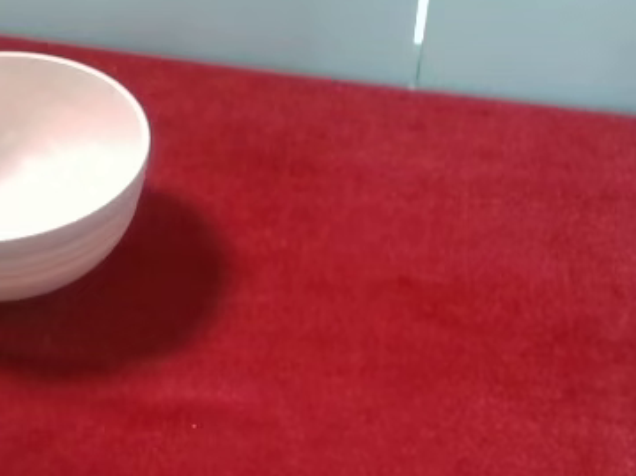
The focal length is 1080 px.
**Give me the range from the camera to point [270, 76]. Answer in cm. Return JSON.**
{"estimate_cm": 68.6}

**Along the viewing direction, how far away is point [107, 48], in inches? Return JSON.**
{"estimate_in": 28.8}

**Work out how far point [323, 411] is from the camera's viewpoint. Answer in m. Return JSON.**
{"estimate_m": 0.489}

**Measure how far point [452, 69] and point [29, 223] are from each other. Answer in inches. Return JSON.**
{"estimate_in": 11.7}

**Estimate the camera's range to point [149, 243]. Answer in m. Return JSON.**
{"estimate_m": 0.566}

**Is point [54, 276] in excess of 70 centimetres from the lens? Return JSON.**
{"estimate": false}

